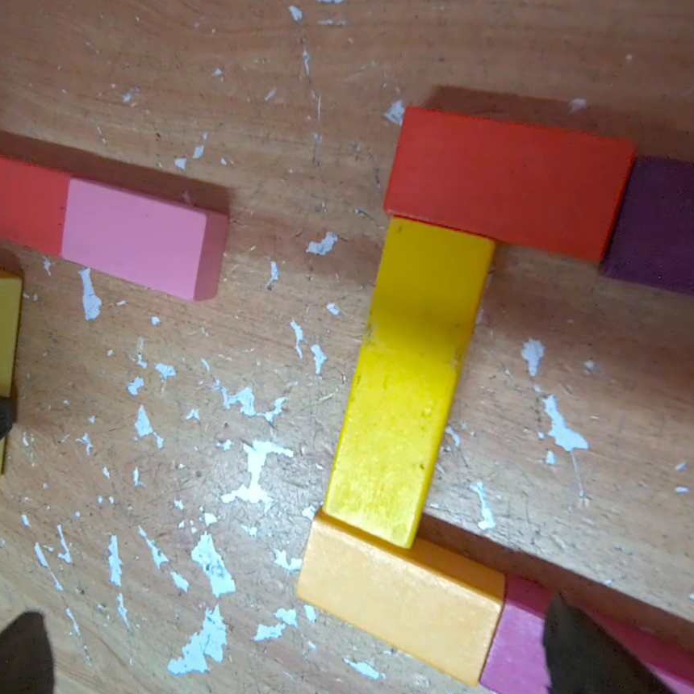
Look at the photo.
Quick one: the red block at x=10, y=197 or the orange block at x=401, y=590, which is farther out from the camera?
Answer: The red block.
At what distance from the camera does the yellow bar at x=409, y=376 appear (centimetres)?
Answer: Approximately 16.0 centimetres.
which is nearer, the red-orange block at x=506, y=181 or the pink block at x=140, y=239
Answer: The red-orange block.
